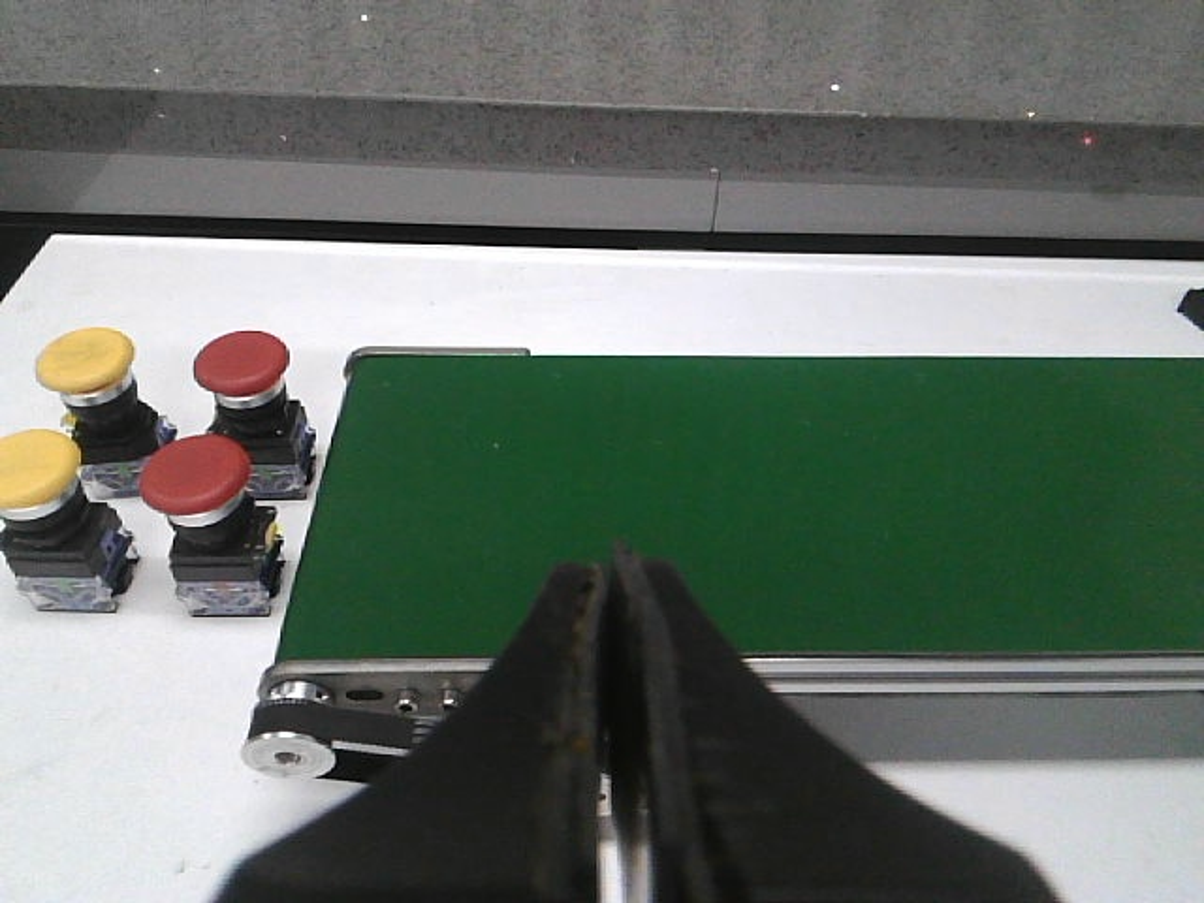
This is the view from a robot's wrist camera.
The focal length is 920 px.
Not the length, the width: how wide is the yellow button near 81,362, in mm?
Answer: 36 mm
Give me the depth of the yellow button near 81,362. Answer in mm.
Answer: 382 mm
